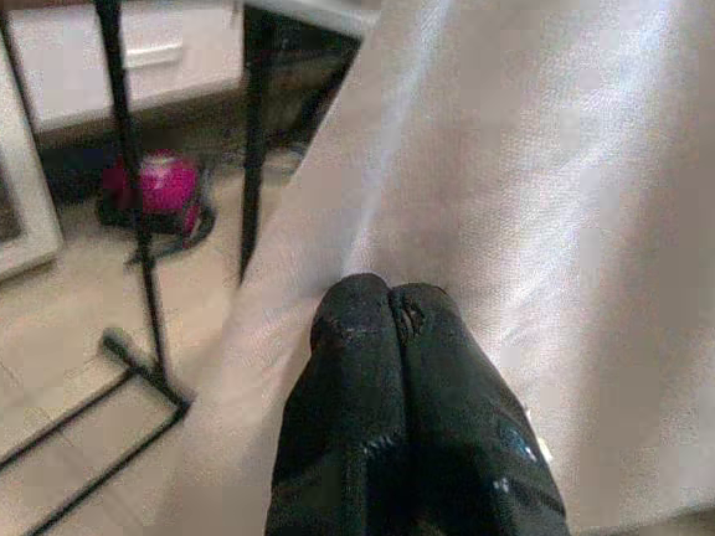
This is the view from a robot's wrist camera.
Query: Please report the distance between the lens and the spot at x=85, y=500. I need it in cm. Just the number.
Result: 77.9
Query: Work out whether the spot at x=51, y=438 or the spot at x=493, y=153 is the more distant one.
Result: spot at x=51, y=438
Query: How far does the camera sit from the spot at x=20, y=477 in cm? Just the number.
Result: 79.1
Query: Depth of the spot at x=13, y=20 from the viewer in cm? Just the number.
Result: 84.6
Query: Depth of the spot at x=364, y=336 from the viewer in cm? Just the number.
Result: 7.1
